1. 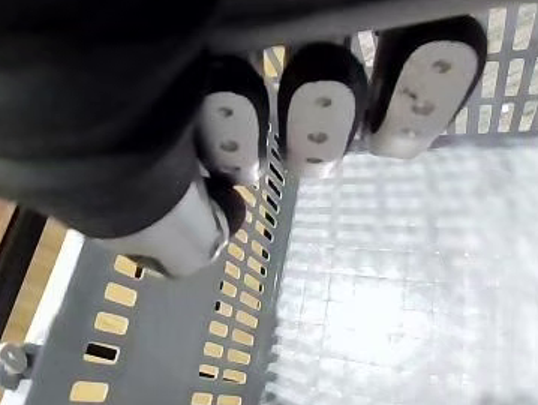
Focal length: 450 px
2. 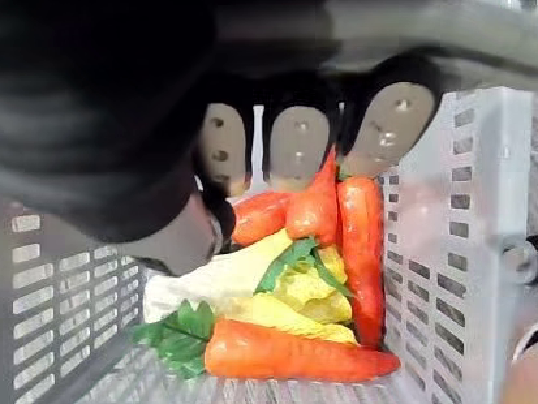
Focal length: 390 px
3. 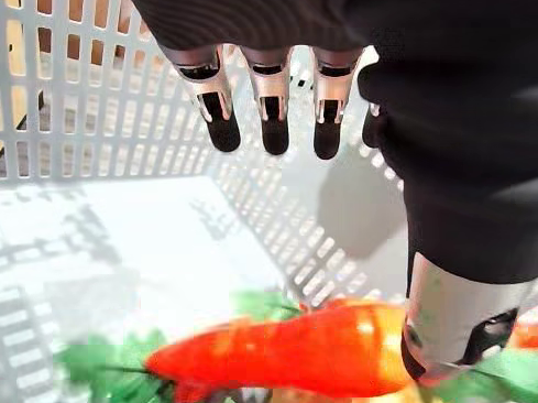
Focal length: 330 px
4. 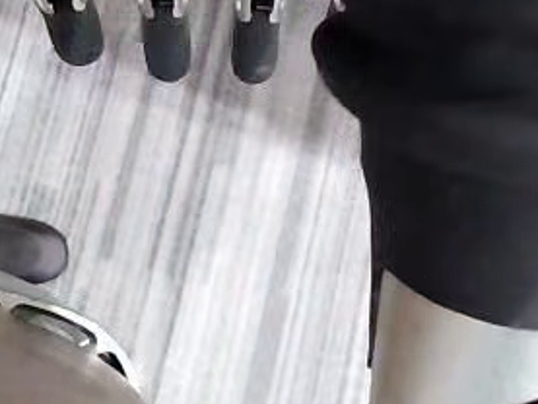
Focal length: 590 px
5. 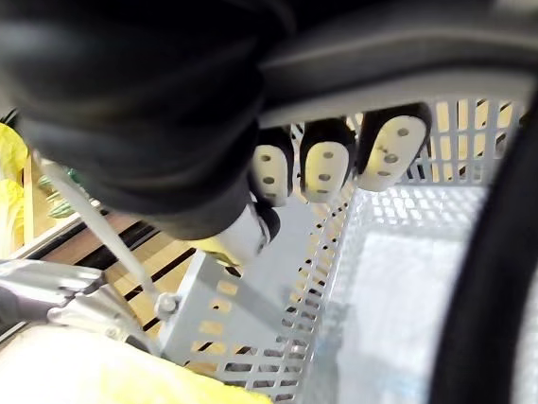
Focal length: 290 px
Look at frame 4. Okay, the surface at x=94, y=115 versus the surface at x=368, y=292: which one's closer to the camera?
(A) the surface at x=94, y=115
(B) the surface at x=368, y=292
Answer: A
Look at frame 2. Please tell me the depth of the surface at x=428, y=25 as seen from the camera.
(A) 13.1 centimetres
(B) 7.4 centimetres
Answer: B
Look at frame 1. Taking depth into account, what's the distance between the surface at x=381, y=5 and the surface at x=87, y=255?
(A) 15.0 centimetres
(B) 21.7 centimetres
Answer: A
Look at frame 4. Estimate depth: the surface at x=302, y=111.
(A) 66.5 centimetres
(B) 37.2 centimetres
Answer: A
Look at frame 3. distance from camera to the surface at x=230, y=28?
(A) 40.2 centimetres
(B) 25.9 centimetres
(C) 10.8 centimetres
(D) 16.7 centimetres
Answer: C
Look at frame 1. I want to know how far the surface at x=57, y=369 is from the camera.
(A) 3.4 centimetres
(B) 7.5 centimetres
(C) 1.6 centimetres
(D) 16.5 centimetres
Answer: D
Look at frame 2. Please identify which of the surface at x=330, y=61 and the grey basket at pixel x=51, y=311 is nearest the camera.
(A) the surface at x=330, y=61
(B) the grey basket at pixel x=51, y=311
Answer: A
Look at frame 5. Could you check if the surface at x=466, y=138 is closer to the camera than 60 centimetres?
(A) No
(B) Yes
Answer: B
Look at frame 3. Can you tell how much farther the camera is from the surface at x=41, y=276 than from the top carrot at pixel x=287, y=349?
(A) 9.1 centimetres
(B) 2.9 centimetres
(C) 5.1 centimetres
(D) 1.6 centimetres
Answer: A
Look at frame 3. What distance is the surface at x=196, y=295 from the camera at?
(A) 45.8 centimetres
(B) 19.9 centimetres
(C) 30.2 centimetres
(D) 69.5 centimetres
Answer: C
